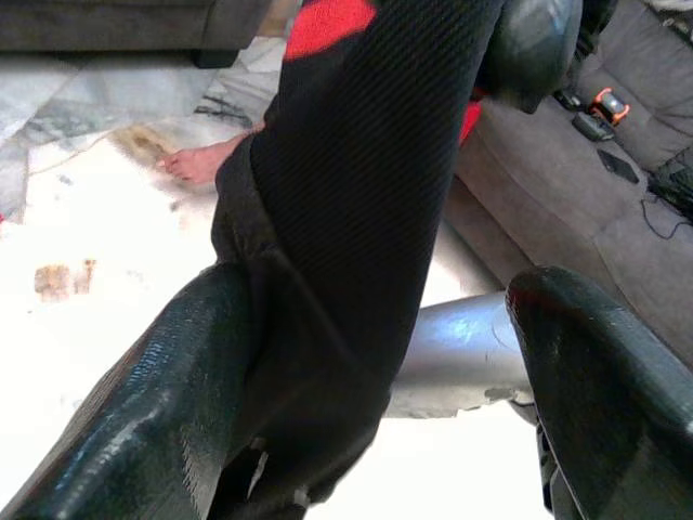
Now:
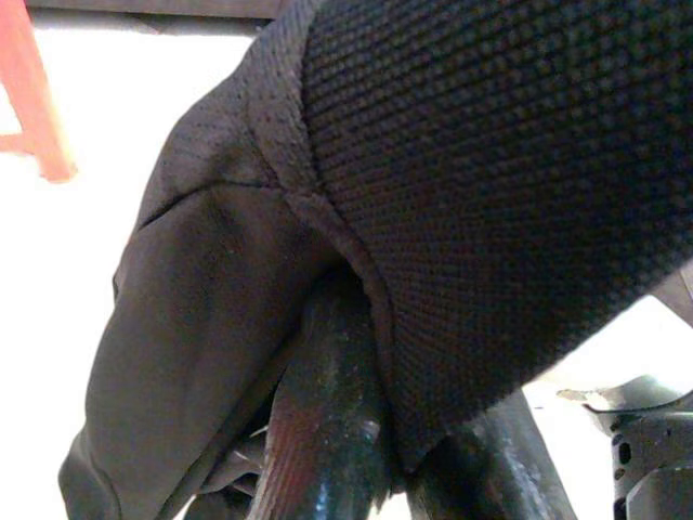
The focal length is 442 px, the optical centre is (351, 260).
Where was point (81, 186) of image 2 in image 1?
[22, 227]
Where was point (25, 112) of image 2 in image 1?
out of view
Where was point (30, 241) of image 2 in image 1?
out of view
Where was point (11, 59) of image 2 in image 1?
out of view
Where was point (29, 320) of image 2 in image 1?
out of view
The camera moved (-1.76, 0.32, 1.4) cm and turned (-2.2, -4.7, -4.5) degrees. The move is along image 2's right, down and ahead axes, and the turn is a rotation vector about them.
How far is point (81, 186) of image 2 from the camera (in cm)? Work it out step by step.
Same point in image 1: (22, 227)
Lens distortion: small
Without the rotation = (22, 227) rotated by (2.2, 4.7, 4.5) degrees = (78, 189)
Shift in x = 78 - 81 = -3 px, too small to triangulate
Depth: about 87.2 cm
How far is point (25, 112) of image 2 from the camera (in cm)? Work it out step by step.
Same point in image 1: out of view, so can't triangulate
Depth: about 69.2 cm
